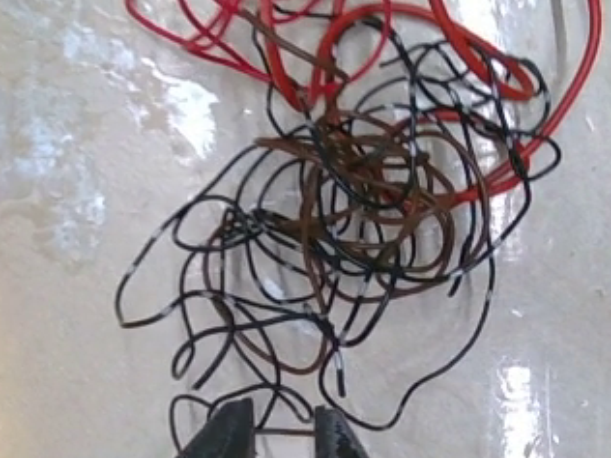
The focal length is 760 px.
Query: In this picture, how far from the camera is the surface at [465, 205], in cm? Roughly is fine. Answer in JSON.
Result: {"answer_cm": 24}
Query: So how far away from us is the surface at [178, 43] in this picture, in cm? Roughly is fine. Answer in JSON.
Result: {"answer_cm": 24}
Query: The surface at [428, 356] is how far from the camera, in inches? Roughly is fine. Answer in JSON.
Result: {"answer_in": 9}
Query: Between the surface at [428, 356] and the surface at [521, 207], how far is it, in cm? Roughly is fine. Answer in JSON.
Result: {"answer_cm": 6}
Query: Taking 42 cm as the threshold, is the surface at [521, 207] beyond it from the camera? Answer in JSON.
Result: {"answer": false}
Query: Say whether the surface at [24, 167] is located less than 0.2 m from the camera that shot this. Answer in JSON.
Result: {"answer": false}
